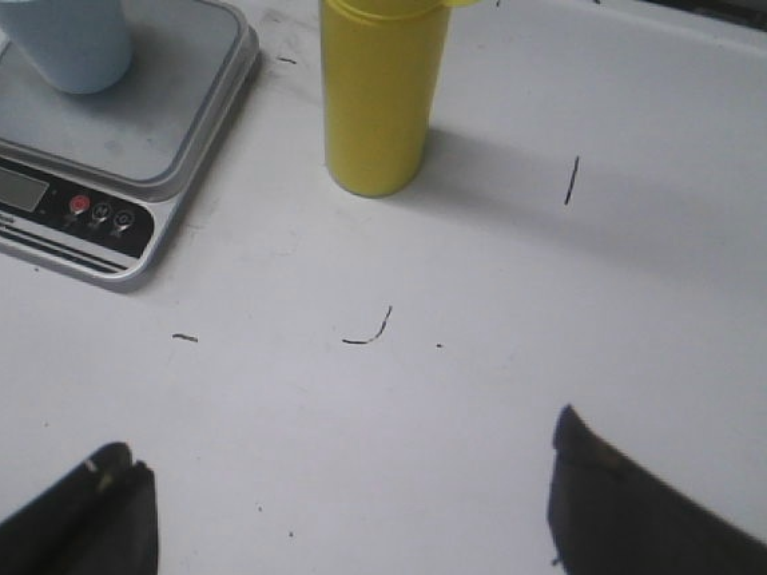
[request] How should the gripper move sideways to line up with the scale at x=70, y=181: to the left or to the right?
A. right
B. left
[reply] B
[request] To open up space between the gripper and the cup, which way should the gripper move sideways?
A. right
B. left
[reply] A
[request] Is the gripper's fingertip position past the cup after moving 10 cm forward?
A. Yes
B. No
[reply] B
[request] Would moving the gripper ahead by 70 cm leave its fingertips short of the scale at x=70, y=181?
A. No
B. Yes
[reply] A
